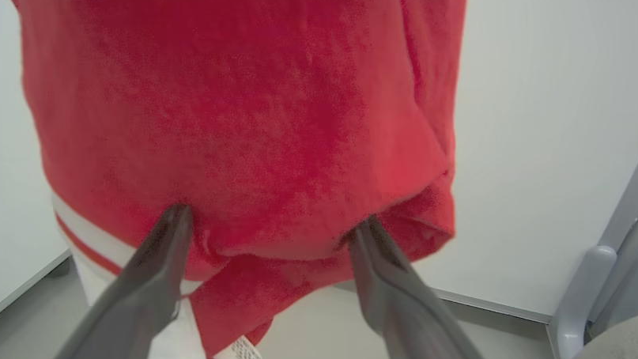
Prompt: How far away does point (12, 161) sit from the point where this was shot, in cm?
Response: That's 58.9 cm.

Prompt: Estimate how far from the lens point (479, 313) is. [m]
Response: Approximately 0.804 m.

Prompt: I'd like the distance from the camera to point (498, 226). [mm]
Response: About 666 mm from the camera.

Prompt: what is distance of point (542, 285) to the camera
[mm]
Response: It's about 692 mm away.

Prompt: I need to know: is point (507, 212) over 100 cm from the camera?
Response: no

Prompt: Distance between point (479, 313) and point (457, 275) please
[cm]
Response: Approximately 13.9 cm.

